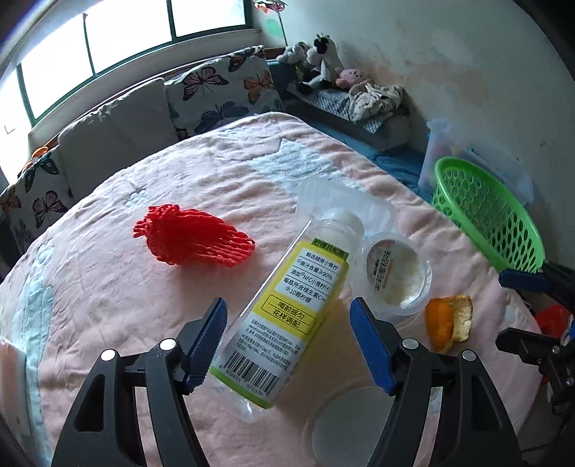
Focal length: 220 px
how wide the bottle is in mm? The real width of the bottle is roughly 40 mm.
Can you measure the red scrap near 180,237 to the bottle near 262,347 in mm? The bottle near 262,347 lies at a distance from the red scrap near 180,237 of about 127 mm.
